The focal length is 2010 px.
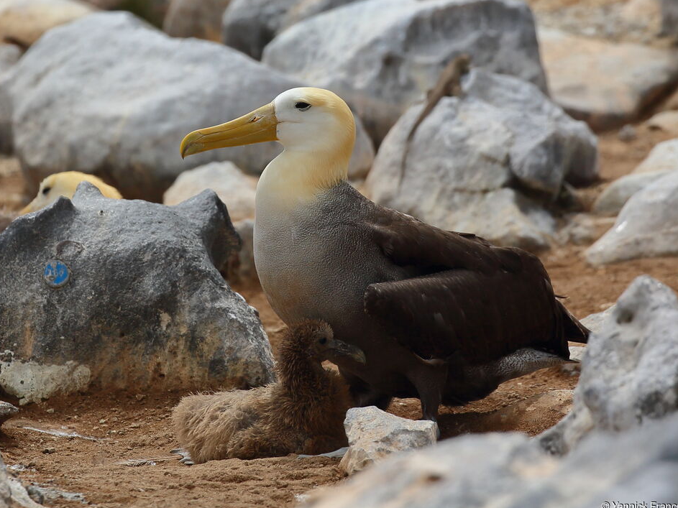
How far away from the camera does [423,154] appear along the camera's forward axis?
70.3 feet

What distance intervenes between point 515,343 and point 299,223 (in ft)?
5.10

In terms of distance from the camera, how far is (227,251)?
14113 mm

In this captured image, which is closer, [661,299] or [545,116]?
[661,299]

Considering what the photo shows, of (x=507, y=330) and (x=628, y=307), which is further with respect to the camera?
(x=507, y=330)

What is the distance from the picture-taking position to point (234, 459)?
995 cm

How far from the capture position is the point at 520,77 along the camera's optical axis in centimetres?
2706

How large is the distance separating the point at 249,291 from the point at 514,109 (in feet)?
18.9

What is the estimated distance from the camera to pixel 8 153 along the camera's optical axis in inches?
1176

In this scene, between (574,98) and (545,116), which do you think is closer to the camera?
(545,116)

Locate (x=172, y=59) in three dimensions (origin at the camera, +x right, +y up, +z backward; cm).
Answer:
(-197, 231, -2380)

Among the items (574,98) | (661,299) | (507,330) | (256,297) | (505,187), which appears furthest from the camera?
(574,98)

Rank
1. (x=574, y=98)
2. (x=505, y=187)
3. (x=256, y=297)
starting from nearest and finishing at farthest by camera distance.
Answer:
(x=256, y=297) < (x=505, y=187) < (x=574, y=98)

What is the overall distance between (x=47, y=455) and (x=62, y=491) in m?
2.01

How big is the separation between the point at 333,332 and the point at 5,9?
2847cm

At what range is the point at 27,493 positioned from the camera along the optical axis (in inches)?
323

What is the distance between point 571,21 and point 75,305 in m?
26.0

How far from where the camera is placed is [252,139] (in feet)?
38.6

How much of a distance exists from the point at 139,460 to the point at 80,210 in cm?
300

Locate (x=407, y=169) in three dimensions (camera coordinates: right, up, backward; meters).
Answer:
(0.73, 0.90, -21.55)

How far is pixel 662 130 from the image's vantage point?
1085 inches

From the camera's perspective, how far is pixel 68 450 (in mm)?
10665

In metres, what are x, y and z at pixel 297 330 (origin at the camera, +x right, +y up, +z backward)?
(-0.22, -0.39, -10.38)
